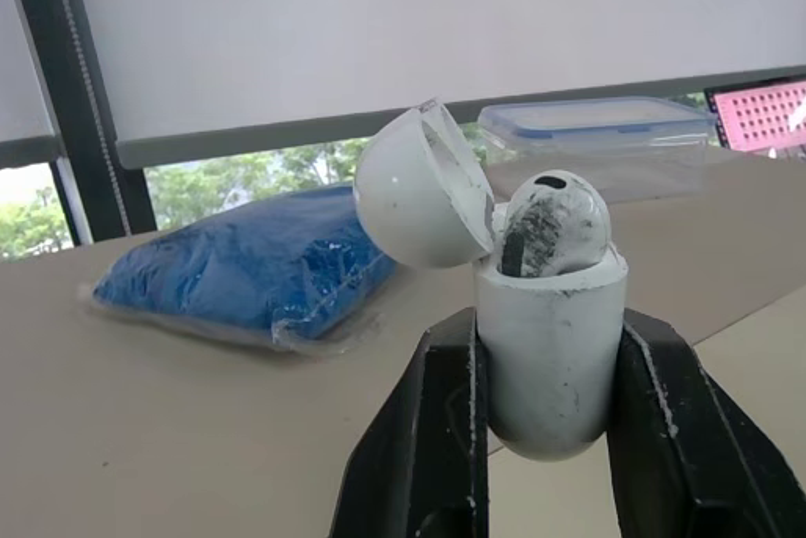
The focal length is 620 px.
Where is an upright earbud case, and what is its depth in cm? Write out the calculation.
Position in the image: (549, 358)
Endpoints: (416, 109), (607, 409)
Span in the image = √((607 - 416)² + (409 - 109)²) = 356 px
Actual span ≈ 4.6 cm
Distance from the camera = focal length · actual span / span in the image = 620 · 4.6 / 356 = 8.0 cm
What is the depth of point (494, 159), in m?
0.539
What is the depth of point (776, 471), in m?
0.063
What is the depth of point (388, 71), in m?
0.733
